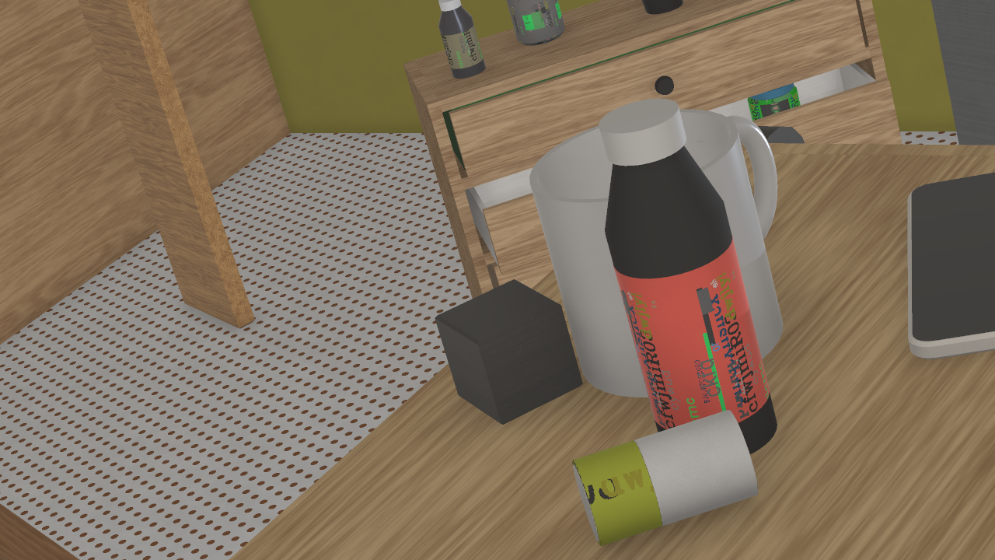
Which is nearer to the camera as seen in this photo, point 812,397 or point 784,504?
point 784,504

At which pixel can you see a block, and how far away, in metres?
(509,351), 0.957 metres

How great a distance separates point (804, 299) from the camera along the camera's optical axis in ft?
3.270

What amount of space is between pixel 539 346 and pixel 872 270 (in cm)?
15.3

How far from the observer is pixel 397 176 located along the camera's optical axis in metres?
4.851

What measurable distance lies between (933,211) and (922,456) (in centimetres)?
19.2

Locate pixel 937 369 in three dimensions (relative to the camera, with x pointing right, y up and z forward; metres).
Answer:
(0.171, -0.035, 0.913)

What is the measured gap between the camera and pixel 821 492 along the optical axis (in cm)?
85.4

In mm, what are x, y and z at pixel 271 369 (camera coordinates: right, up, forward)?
(-401, -158, 4163)

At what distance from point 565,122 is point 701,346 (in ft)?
8.127

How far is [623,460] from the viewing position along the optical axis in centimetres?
84.7

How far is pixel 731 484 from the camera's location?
2.777 feet

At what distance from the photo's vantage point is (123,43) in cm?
418.6

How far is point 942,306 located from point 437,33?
3.995 meters

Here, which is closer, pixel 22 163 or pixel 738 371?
pixel 738 371

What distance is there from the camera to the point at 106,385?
168.77 inches

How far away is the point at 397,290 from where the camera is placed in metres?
4.329

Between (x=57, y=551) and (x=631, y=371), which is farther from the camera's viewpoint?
(x=57, y=551)
